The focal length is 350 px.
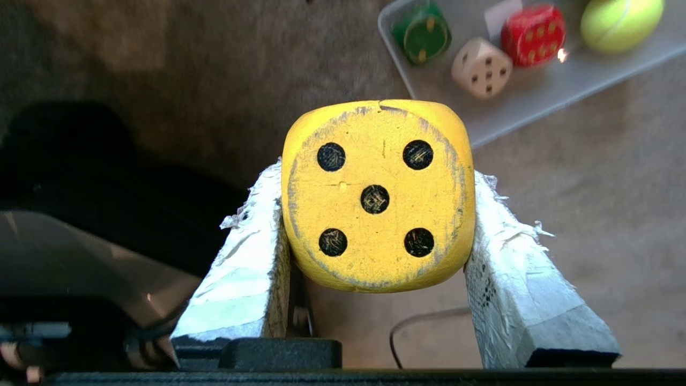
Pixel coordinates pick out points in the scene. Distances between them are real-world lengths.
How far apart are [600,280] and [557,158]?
31.4cm

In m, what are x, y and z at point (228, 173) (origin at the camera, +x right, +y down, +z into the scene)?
(-0.172, -0.032, 0.510)

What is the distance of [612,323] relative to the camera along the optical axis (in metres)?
0.726

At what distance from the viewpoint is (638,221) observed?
569 mm

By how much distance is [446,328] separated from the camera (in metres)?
0.737

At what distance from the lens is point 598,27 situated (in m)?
0.355

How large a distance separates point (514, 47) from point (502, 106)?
0.070 meters

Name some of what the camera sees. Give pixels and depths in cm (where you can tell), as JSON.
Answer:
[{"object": "yellow die", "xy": [378, 195]}, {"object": "carpet", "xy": [590, 187], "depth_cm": 53.0}]

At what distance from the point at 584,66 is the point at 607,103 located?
9.8 centimetres

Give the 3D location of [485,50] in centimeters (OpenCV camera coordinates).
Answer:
(14.9, -15.5, 36.6)

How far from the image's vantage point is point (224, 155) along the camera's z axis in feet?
1.624

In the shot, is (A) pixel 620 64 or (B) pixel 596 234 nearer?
(A) pixel 620 64

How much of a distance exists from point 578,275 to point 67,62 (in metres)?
0.868

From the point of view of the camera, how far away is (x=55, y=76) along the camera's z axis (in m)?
0.433

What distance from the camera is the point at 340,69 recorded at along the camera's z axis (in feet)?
1.401

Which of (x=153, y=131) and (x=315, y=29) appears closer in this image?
(x=315, y=29)

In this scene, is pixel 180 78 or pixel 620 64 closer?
pixel 620 64

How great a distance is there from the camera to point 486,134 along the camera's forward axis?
0.403m
